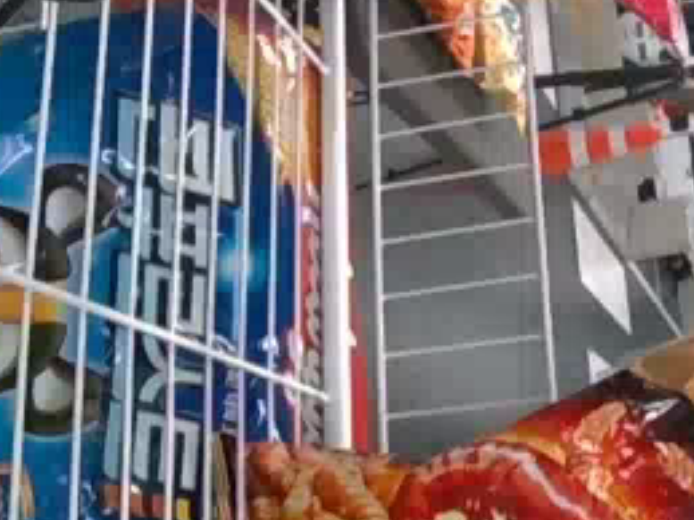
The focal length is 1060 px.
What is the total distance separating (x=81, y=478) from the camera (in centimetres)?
42.7

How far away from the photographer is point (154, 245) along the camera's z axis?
0.468m

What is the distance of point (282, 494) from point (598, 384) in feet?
0.395

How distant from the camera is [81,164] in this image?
471mm

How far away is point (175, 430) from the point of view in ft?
1.446

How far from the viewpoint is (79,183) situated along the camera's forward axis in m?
0.469

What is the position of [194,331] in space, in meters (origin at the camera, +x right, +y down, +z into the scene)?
(-0.063, 0.030, 0.463)

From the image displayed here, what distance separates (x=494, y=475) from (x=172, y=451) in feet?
0.462

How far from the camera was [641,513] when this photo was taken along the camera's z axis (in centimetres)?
35.6

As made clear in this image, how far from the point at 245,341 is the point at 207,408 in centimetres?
4.5

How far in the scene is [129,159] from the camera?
0.474 metres

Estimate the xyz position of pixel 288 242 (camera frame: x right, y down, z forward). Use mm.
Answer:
(-26, -8, 500)

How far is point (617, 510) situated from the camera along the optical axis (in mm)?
356

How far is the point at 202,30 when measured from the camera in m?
0.499

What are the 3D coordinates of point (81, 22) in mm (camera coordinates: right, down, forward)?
(-114, -105, 490)
